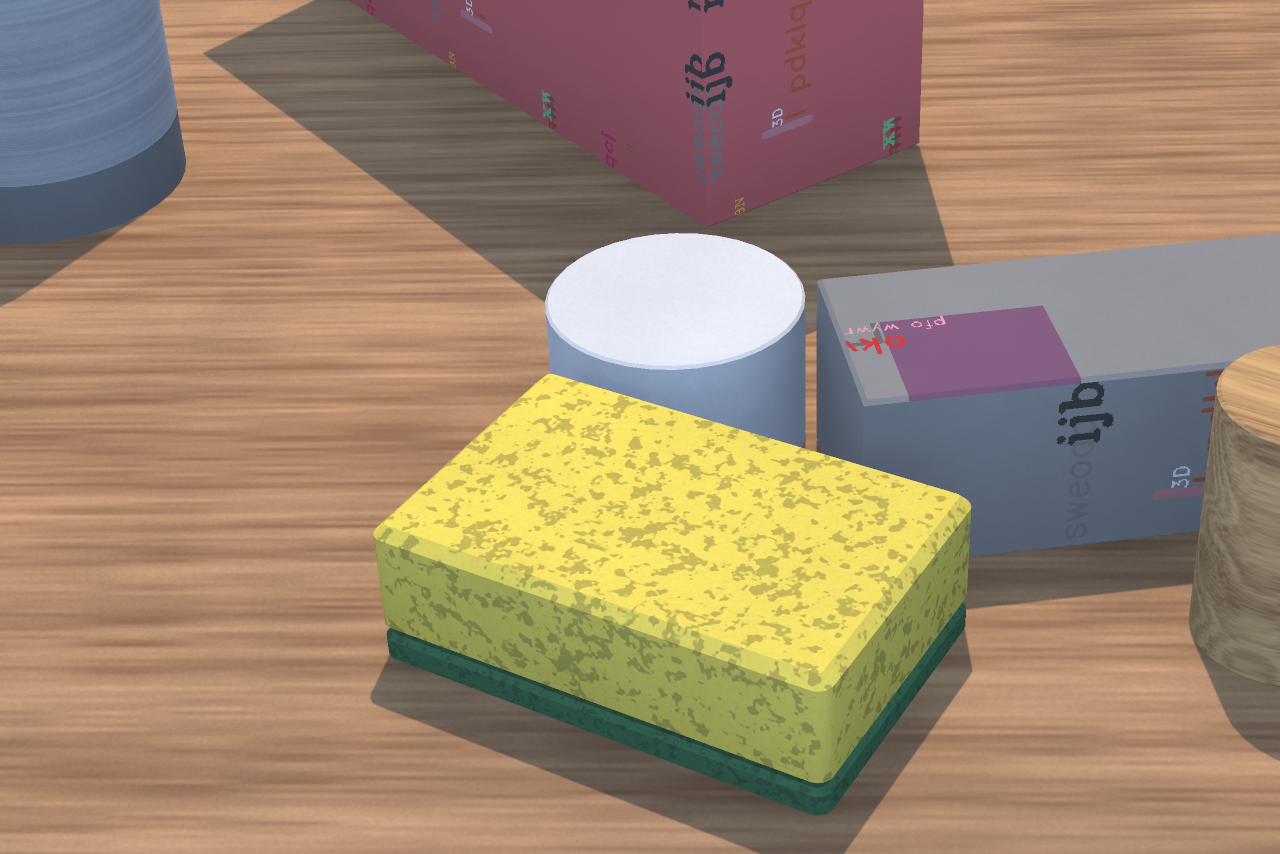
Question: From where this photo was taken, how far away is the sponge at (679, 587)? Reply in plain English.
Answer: Roughly 0.371 metres.

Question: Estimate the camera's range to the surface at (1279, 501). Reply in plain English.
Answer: 0.368 metres or so.

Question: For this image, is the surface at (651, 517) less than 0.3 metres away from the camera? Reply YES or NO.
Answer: NO

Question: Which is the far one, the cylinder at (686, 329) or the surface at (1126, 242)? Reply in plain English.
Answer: The more distant is the surface at (1126, 242).

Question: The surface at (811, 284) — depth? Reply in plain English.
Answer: Somewhere near 0.503 metres.

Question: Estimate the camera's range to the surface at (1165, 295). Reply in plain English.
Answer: Maybe 0.423 metres.

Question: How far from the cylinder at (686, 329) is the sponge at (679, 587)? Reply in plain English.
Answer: About 0.073 metres.

